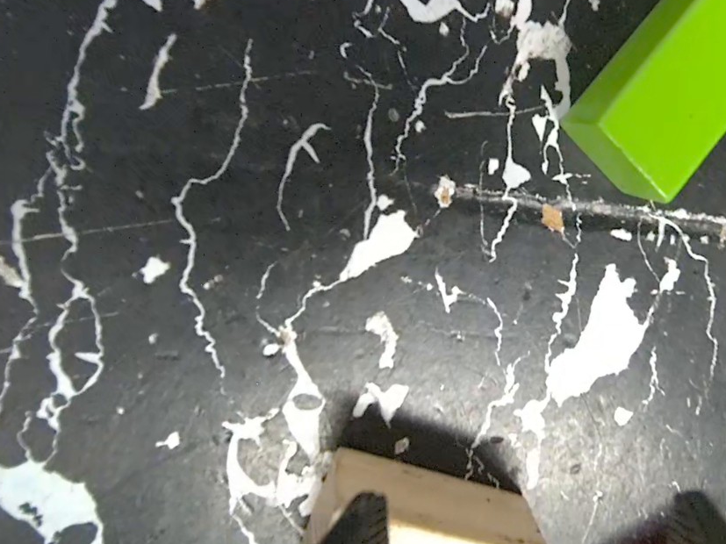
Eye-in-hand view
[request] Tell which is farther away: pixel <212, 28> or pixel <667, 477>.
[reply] pixel <667, 477>
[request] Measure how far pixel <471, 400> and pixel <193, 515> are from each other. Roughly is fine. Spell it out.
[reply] three inches
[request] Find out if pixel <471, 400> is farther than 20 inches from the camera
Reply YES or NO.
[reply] NO
